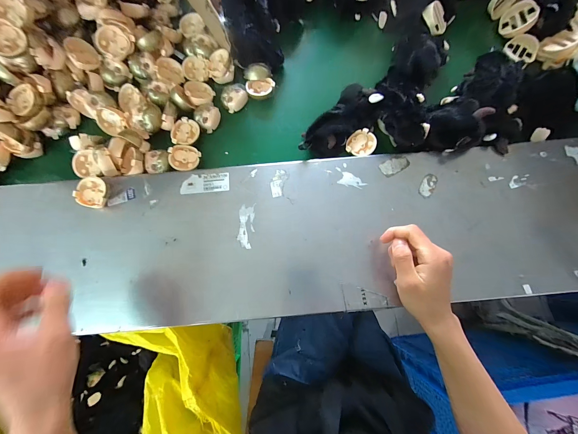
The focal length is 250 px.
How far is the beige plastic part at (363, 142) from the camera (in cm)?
43.5
